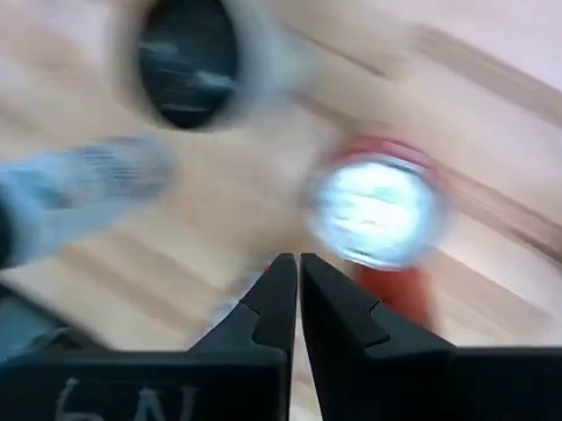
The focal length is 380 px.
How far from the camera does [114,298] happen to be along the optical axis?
1.262ft

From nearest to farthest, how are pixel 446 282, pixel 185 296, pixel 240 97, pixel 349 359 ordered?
pixel 349 359
pixel 240 97
pixel 446 282
pixel 185 296

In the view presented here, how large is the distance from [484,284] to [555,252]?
0.052 metres

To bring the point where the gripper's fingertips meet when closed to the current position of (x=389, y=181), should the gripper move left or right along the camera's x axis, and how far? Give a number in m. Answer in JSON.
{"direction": "right", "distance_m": 0.039}

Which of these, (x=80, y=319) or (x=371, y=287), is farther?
(x=80, y=319)

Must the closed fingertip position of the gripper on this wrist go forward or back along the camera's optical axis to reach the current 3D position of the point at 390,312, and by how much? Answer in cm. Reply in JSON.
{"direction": "back", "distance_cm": 3.8}

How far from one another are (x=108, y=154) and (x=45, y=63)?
0.149 metres

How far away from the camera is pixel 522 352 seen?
37 mm

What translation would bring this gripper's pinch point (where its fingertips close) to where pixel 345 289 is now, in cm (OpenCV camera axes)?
(0.7, -0.1, -2.9)

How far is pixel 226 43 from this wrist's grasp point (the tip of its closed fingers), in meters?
0.086

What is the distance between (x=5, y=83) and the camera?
338 millimetres

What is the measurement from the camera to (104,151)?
9.83 inches

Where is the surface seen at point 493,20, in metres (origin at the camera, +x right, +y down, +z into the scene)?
(0.134, -0.120, 0.243)

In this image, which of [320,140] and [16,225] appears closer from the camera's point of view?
[16,225]

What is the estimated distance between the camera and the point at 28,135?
349 millimetres

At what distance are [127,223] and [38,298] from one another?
163 mm

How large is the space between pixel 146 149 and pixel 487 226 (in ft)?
0.860

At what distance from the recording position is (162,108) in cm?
14.8

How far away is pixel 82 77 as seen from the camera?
0.319 m

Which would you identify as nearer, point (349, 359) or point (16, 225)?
point (349, 359)

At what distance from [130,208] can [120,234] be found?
10.6 cm

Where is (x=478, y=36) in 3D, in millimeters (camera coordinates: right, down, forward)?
(127, -112, 247)

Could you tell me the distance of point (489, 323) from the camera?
0.303 m

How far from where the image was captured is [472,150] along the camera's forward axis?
269 millimetres

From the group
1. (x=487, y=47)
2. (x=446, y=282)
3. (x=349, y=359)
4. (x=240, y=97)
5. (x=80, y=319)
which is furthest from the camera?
(x=80, y=319)

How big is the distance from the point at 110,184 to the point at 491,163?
25.7 cm

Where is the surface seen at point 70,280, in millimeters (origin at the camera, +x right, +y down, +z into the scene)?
(-221, 73, 391)
